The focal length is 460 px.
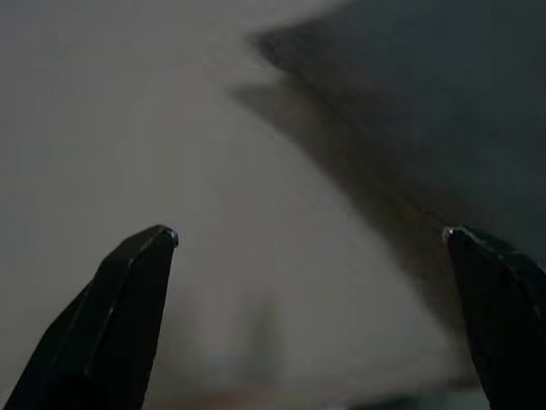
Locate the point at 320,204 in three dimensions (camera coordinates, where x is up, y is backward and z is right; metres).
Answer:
(0.001, -0.308, 0.032)

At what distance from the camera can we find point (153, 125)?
1.077ft

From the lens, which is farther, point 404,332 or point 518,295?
point 404,332

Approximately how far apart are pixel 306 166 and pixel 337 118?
0.04 meters

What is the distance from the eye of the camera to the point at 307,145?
0.32 meters

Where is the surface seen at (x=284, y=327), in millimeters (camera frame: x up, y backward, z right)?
(-72, -276, 7)

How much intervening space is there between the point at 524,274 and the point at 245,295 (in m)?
0.21

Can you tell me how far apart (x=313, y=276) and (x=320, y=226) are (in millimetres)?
33

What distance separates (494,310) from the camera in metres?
0.09

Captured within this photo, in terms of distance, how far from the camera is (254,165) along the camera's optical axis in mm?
319

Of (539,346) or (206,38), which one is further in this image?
(206,38)

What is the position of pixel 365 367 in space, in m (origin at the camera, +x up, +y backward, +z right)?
(-0.094, -0.273, 0.054)

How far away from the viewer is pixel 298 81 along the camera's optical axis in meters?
0.34

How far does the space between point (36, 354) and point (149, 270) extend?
0.093 ft

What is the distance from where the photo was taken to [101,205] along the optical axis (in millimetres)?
298

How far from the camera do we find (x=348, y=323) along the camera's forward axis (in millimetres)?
279

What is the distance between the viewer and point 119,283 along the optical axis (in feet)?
0.26

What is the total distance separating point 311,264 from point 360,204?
52mm

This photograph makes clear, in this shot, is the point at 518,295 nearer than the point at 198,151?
Yes

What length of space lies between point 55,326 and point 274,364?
21.2 cm

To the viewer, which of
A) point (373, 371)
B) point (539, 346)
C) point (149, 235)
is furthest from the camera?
point (373, 371)

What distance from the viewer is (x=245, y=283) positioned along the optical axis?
0.28 m

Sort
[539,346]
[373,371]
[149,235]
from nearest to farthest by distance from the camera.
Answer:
[539,346], [149,235], [373,371]
